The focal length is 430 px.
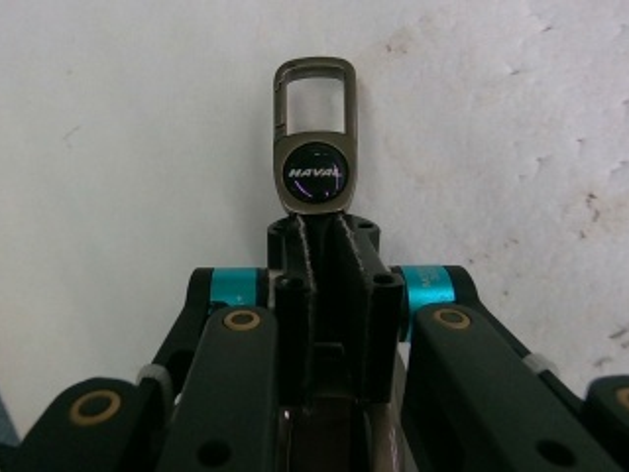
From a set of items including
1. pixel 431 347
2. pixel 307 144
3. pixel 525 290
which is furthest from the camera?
pixel 525 290

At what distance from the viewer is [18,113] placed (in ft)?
0.427

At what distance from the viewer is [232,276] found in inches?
3.47

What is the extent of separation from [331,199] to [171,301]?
0.061 m

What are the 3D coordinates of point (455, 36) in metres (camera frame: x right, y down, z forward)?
(0.039, -0.056, 0.123)

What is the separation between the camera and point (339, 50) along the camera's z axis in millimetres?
124

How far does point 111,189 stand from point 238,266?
4.7cm

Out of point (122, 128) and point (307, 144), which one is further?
point (122, 128)

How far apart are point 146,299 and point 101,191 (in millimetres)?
37

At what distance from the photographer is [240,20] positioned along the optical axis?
12.7 cm

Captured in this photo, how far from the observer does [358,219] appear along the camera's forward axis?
0.316ft

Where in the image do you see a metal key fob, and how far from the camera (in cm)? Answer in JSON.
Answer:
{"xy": [313, 148], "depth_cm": 9.0}

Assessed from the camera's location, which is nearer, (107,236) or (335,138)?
(335,138)

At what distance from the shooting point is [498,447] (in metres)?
0.050

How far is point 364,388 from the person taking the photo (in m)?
0.081

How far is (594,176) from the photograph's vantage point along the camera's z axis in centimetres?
11.7

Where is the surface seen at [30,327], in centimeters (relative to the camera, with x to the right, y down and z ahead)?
(-8.8, 2.8, 12.4)

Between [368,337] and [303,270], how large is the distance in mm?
17
